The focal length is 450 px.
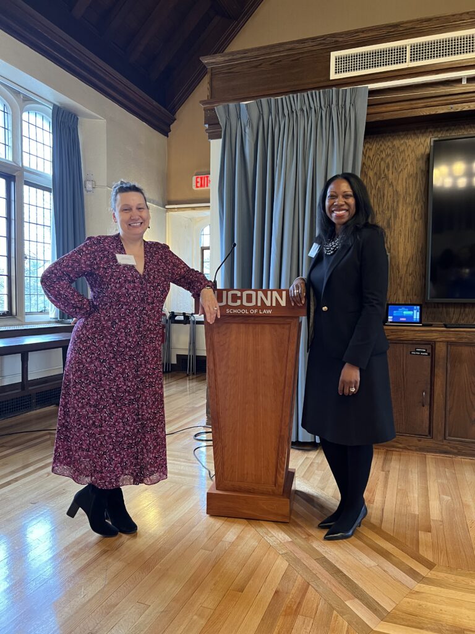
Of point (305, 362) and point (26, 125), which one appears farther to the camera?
point (26, 125)

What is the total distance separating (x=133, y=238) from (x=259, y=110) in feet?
6.61

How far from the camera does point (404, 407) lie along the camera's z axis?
3143 mm

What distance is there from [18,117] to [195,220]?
2781mm

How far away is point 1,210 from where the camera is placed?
4609 millimetres

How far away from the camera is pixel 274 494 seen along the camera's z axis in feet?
6.83

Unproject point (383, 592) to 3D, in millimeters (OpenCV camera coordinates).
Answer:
(505, 952, 1545)

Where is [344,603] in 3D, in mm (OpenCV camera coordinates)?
(354, 945, 1475)

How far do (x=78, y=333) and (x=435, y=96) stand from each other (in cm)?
282

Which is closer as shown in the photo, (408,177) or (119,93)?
(408,177)

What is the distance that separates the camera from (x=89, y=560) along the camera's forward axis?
5.67 ft

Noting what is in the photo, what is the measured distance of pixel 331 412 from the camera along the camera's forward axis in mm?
1873

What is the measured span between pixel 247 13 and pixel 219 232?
3436mm

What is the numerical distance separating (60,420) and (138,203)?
37.4 inches

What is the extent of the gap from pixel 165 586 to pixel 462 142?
3270 mm

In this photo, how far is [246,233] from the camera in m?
3.46

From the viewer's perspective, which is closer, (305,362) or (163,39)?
(305,362)

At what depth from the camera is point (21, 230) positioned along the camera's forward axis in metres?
4.74

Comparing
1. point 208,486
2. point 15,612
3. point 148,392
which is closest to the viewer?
point 15,612

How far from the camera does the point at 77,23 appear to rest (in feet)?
15.4

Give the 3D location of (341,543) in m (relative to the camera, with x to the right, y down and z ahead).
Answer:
(0.44, 0.95, 1.88)

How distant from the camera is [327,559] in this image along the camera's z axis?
68.7 inches

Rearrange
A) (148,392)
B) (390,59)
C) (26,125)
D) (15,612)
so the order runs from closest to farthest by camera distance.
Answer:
(15,612) → (148,392) → (390,59) → (26,125)
